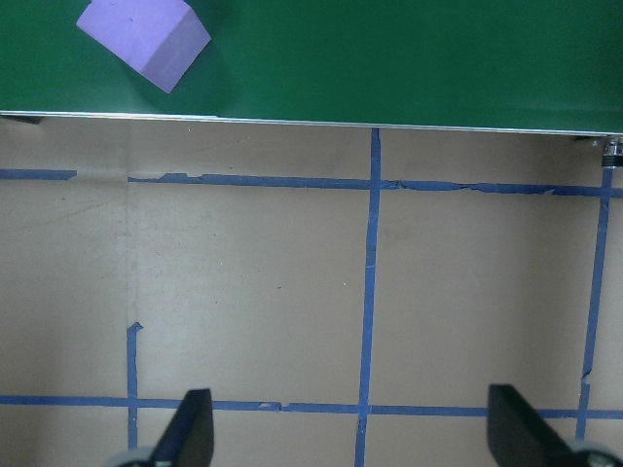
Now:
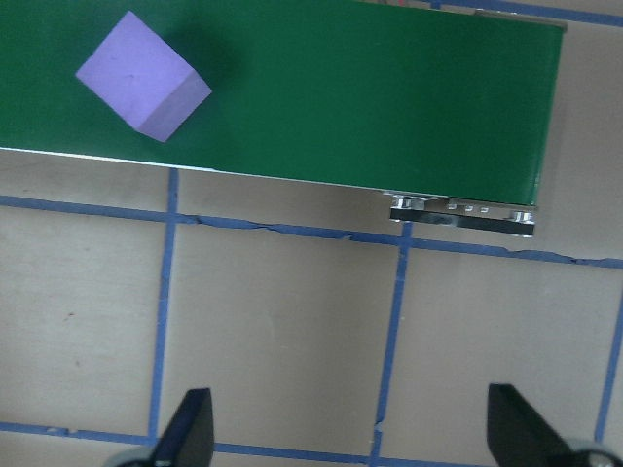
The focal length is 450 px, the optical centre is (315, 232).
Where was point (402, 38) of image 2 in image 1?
out of view
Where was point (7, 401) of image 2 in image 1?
[219, 379]
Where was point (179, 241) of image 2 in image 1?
[383, 208]
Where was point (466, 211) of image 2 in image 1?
out of view
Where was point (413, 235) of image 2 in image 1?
[613, 185]
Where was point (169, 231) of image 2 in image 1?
[373, 198]
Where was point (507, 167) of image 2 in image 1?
out of view
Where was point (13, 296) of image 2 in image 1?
[222, 274]
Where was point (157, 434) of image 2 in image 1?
[367, 402]
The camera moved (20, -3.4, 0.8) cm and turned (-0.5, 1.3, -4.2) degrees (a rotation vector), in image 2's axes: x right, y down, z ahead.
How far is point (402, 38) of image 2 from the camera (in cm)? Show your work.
Match in image 1: out of view, so can't triangulate
Depth by eye ≈ 37.2 cm
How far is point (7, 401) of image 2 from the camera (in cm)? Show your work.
Match in image 1: (219, 379)
Lens distortion: small
Without the rotation = (219, 379) rotated by (0.5, -1.3, 4.2) degrees = (198, 368)
Shift in x = 198 - 7 = 191 px
Pixels from centre = 198 - 315 = -117 px
Depth = (focal length * move right - pixels from centre * move ahead) / shift = (450 * 20 - (-117) * 0.8) / 191 = (9000 - (-93.6)) / 191 = 9093.6 / 191 = 47.6 cm
